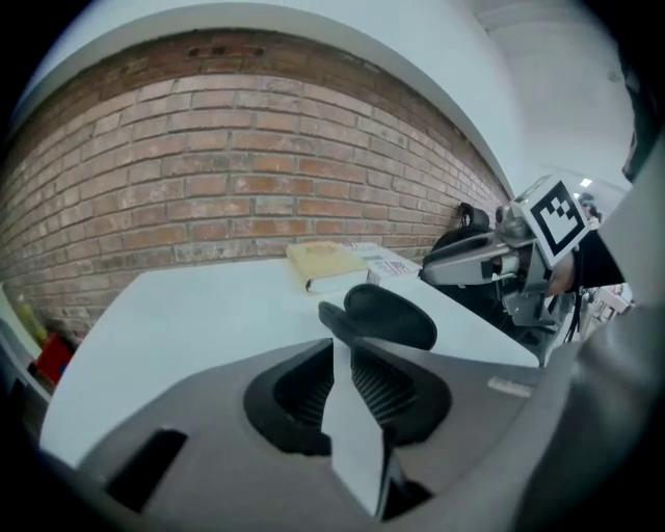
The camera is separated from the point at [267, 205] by 40.4cm.
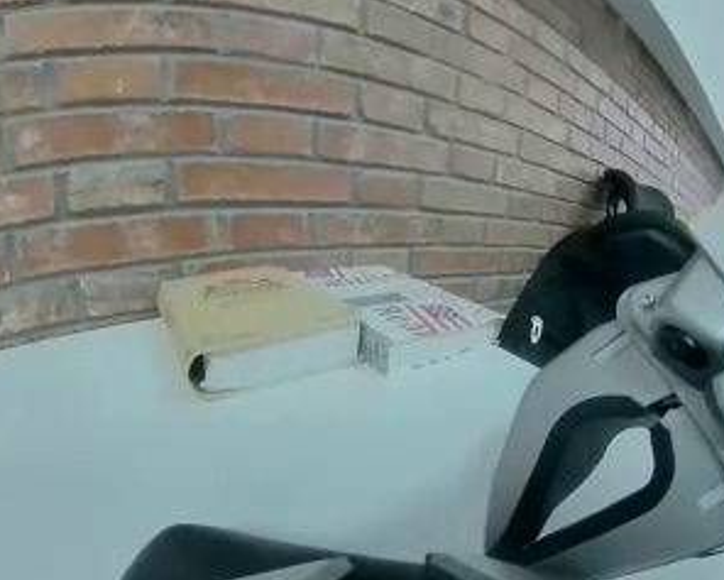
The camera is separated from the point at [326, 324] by 32.2cm.
